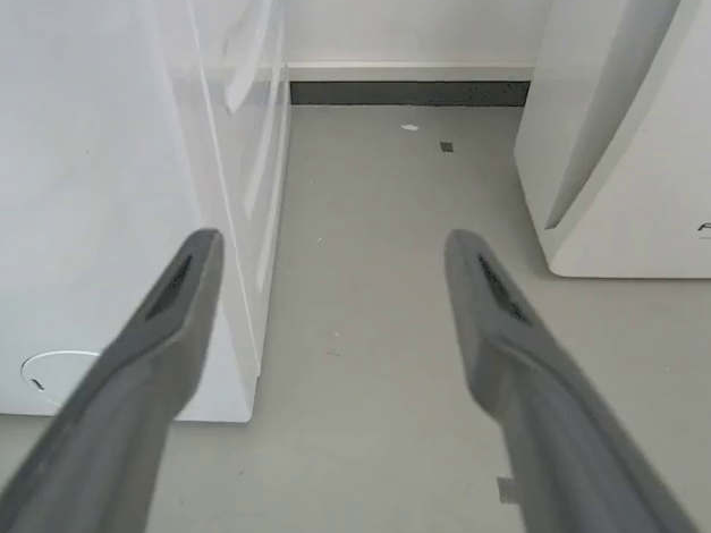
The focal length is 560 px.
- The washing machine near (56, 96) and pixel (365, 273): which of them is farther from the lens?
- Pixel (365, 273)
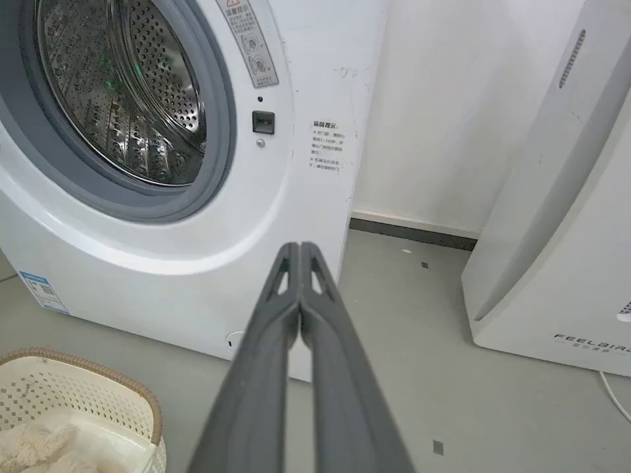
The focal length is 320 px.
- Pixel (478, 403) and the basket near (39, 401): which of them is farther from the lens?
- Pixel (478, 403)
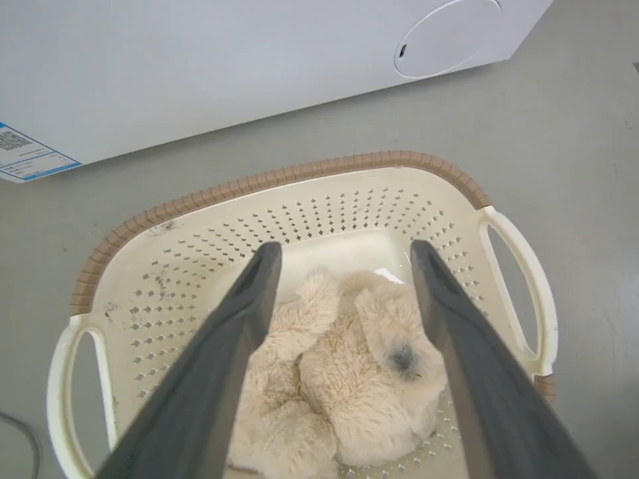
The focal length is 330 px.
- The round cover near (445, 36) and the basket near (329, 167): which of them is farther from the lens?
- The round cover
